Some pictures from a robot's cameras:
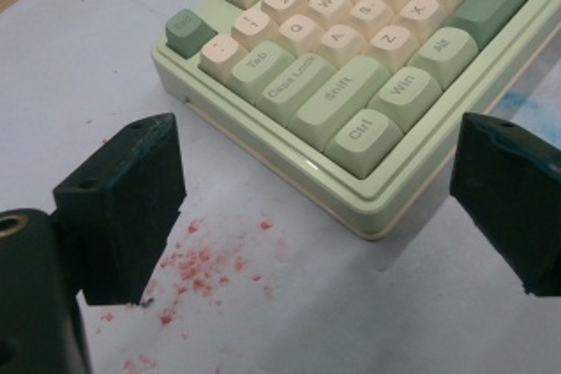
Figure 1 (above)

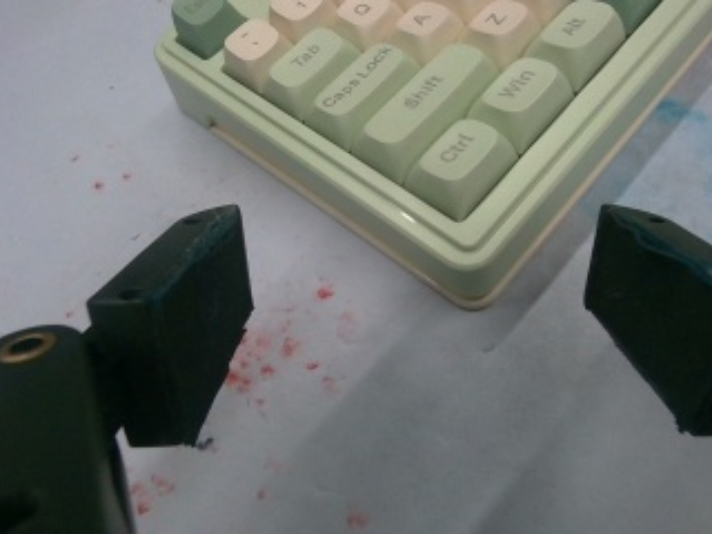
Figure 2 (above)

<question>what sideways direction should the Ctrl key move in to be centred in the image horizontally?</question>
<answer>left</answer>
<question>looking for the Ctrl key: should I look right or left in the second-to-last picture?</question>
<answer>right</answer>
